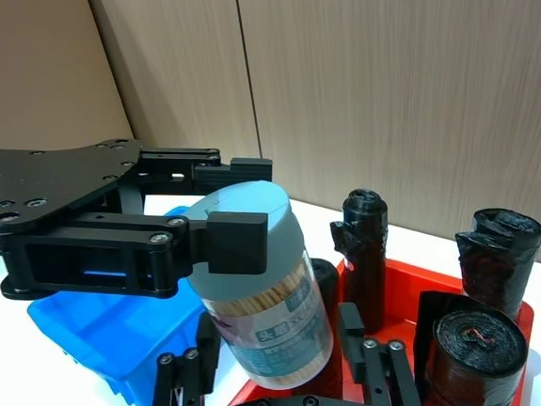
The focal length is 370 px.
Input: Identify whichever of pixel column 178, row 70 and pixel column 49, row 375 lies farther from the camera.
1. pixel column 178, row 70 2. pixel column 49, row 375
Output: 1. pixel column 178, row 70
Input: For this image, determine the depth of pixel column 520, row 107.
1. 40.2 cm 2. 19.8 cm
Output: 1. 40.2 cm
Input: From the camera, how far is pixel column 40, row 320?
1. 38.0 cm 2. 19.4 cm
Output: 1. 38.0 cm
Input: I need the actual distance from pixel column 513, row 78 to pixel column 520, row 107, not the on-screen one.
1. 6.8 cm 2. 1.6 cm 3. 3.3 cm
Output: 3. 3.3 cm
